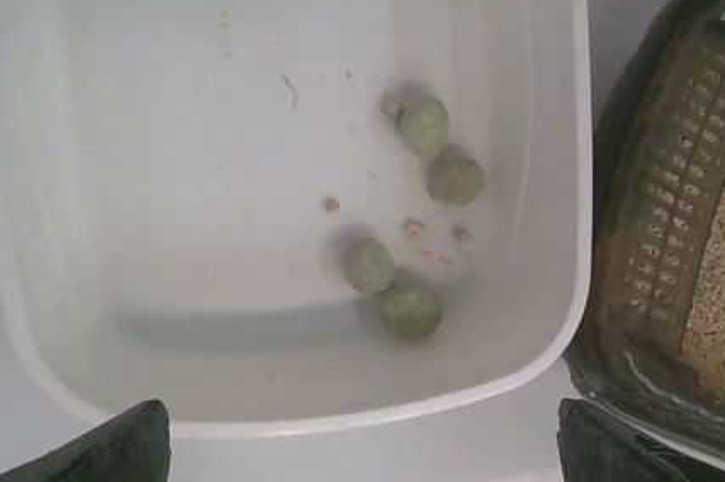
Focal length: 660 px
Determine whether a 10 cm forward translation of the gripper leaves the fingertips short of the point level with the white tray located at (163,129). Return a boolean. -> true
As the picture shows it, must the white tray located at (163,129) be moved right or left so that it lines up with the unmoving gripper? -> right
